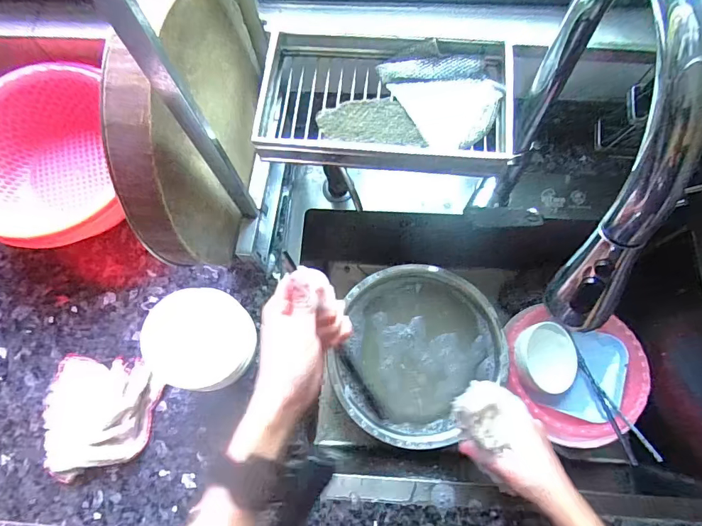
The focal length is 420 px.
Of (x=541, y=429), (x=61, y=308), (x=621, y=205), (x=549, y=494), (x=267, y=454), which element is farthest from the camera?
(x=61, y=308)

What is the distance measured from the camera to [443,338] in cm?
68.4

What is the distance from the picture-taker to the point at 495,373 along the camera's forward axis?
2.177 ft

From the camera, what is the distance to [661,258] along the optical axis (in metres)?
0.63

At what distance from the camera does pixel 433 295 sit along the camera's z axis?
2.370 feet

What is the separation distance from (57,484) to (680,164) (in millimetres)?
693

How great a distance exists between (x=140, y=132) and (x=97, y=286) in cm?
35.4

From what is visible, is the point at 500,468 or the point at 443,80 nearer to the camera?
the point at 500,468

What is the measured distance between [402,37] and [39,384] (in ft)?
2.09

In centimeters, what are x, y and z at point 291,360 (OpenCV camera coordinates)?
(-4.8, 7.9, 34.5)

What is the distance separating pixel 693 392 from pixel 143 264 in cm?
81.2

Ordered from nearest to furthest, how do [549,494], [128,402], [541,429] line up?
1. [549,494]
2. [541,429]
3. [128,402]

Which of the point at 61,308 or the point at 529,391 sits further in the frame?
the point at 529,391

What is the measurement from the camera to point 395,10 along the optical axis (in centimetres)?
47.2

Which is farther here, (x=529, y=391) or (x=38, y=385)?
(x=529, y=391)

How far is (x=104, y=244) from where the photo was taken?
619mm

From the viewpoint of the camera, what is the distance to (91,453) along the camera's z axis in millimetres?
519

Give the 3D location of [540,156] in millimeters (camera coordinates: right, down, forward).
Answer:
(281, -158, 622)

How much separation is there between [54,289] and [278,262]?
12.66 inches

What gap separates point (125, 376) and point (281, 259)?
245 mm

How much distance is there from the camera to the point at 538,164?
0.62 m

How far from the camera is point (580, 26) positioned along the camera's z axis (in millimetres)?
330

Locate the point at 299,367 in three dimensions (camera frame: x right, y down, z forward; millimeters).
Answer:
(-41, 85, 343)
